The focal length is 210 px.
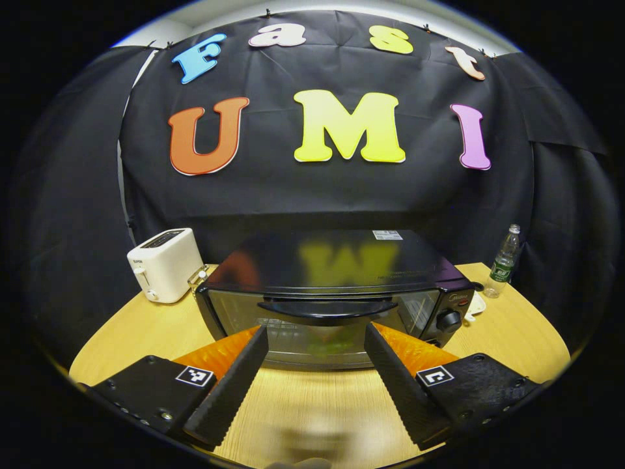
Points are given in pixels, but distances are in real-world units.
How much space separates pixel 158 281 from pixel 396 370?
0.47 m

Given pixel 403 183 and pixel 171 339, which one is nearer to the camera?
pixel 171 339

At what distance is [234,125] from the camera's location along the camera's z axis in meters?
0.50

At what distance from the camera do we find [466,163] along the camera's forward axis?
1.629ft

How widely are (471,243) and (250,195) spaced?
29.94 inches

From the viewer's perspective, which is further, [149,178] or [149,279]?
[149,178]

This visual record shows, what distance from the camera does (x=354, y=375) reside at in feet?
0.77

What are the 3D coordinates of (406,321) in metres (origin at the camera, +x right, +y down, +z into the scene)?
(0.101, 0.106, 0.189)

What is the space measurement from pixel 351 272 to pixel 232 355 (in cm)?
15.5

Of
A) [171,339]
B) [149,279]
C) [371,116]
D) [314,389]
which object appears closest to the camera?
[314,389]

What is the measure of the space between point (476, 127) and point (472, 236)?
17.58 inches

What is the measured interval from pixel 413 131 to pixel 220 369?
68.8 centimetres

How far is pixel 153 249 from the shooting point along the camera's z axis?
1.156ft

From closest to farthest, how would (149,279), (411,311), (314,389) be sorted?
1. (411,311)
2. (314,389)
3. (149,279)

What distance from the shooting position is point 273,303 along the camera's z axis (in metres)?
0.18

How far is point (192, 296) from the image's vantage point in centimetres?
42.5

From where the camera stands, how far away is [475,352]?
21.7cm

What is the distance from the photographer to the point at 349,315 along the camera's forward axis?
0.16 m

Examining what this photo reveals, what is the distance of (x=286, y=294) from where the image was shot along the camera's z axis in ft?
0.60

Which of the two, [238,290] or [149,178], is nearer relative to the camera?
[238,290]

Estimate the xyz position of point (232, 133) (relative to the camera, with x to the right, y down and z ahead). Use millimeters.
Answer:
(-234, -332, 507)

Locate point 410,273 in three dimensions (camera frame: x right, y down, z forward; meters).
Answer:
(0.107, 0.048, 0.204)

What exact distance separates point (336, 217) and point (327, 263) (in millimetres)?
338
